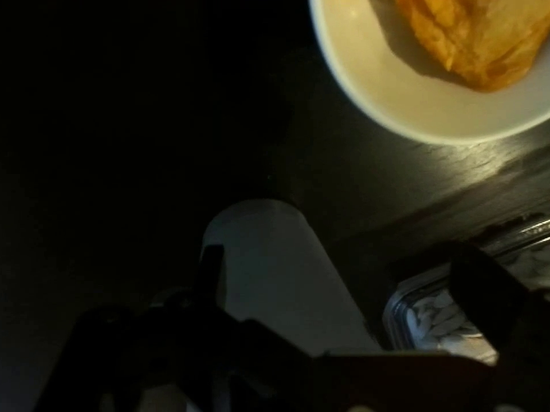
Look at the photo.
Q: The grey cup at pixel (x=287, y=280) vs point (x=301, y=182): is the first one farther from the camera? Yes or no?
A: No
